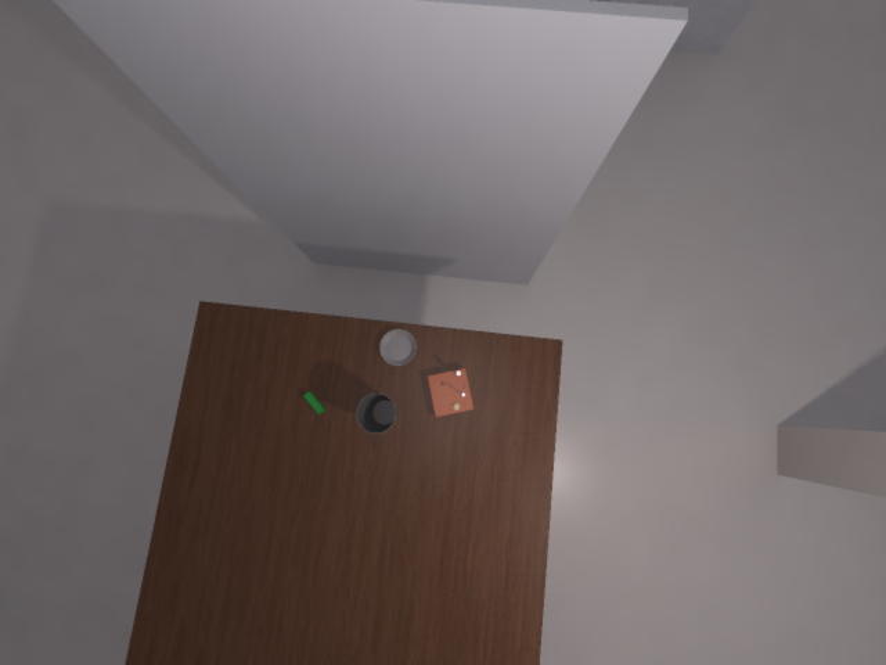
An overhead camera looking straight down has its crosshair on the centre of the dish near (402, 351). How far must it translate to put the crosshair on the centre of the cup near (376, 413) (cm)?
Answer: About 15.8 cm
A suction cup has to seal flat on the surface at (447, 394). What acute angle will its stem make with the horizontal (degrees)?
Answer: About 90°
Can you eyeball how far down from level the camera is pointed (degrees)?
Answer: About 81°
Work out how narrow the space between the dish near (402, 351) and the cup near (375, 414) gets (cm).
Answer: About 8.1 cm
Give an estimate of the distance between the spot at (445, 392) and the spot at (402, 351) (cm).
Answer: About 14.7 cm
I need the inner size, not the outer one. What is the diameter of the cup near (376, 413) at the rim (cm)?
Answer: About 8.3 cm
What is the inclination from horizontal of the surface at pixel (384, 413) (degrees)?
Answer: About 0°
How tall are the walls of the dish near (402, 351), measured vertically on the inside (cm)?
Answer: About 1.1 cm
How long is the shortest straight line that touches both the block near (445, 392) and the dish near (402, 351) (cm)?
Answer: About 5.6 cm
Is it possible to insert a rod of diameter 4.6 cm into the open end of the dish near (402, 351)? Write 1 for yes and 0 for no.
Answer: 1
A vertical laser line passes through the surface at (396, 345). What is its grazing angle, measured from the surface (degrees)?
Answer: About 89°
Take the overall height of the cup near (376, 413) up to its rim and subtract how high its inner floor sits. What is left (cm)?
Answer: About 11.7 cm
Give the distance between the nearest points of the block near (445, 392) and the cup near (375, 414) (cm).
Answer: About 8.4 cm
